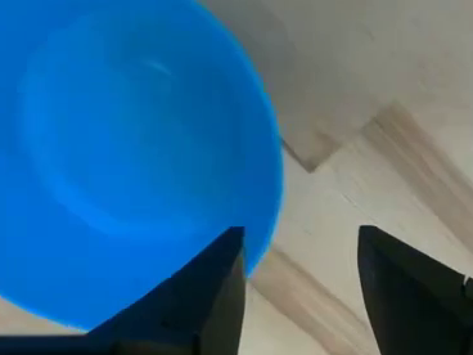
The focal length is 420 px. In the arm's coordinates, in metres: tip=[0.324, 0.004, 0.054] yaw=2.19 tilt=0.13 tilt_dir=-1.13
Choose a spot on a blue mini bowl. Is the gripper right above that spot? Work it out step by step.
Blue mini bowl: at (82, 142)
Where the gripper would land: (318, 171)
Error right in the image ≈ -0.096 m
Error up in the image ≈ 0.010 m
Image right, in the arm's axes = (cos(yaw), sin(yaw)) = (cos(2.19), sin(2.19)) = (-0.580, 0.814)
Image up, in the arm's axes = (-sin(yaw), cos(yaw)) = (-0.814, -0.580)
Move = error right × image right + error up × image up = -0.096 × (-0.580, 0.814) + 0.010 × (-0.814, -0.580) = (0.048, -0.084) m
New position = tip + move = (0.324, 0.004) + (0.048, -0.084) = (0.372, -0.080) m
Distance to move = √(0.048² + (-0.084)²) = 0.097 m
Lined up (within 0.02 m)? 0.097 ≥ 0.02, so no
